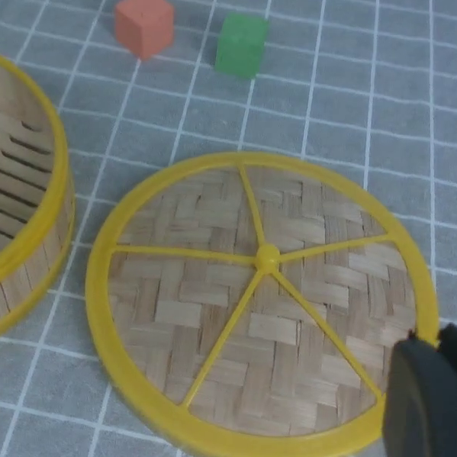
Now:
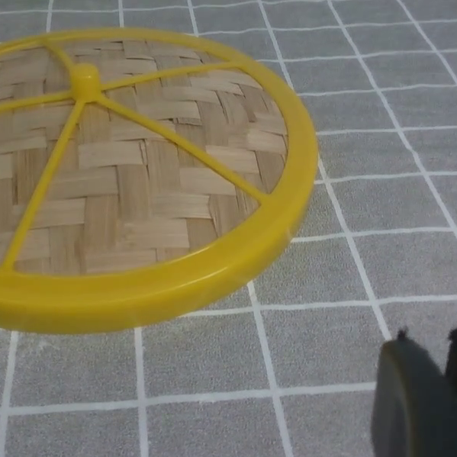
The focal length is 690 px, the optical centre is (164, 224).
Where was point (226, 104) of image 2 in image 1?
[373, 292]
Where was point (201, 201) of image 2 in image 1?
[332, 390]
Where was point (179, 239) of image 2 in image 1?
[309, 419]
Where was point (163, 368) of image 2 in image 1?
out of view
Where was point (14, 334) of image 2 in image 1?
[178, 452]
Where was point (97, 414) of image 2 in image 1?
out of view
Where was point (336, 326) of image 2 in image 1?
out of view
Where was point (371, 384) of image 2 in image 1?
out of view
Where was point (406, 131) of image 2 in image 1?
out of view
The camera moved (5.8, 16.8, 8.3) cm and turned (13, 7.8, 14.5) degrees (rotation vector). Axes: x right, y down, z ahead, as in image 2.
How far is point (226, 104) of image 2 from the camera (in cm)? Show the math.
Same point in image 1: (373, 292)
Lens distortion: small
With the camera's turn undone = (373, 292) rotated by (-13, -7.8, -14.5) degrees = (311, 405)
Shift in y = 405 − 104 = 301 px
Pixels from centre = 405 − 224 = 181 px
Depth = (focal length × move down − pixels from centre × move ahead) ÷ shift = (690 × 16.8 − 181 × 8.3) ÷ 301 = (11592 − 1502.3) ÷ 301 = 10089.7 ÷ 301 = 33.5 cm
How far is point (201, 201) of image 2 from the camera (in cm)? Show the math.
Same point in image 1: (332, 390)
Lens distortion: small
With the camera's turn undone = (332, 390) rotated by (-13, -7.8, -14.5) degrees = (303, 520)
Shift in y = 520 − 201 = 319 px
Pixels from centre = 520 − 224 = 296 px
Depth = (focal length × move down − pixels from centre × move ahead) ÷ shift = (690 × 16.8 − 296 × 8.3) ÷ 319 = (11592 − 2456.8) ÷ 319 = 9135.2 ÷ 319 = 28.6 cm
